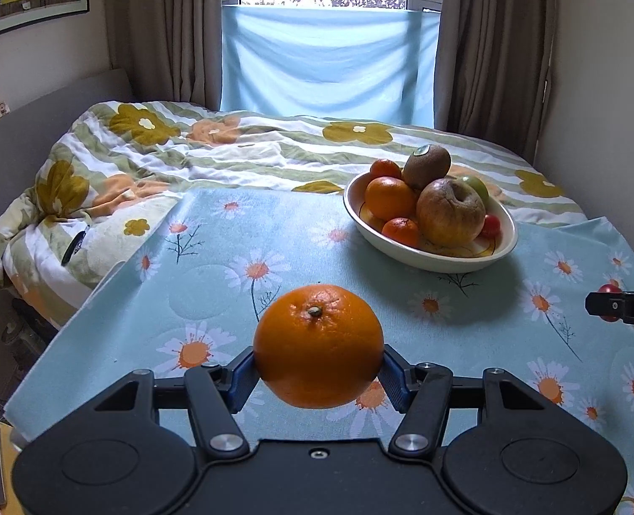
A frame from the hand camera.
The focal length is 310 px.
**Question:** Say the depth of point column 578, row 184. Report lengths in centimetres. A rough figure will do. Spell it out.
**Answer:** Ninety centimetres

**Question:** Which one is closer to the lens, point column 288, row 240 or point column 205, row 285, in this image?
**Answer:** Point column 205, row 285

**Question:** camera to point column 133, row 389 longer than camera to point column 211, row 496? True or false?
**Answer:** True

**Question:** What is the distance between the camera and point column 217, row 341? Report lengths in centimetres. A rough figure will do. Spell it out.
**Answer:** Twenty-three centimetres

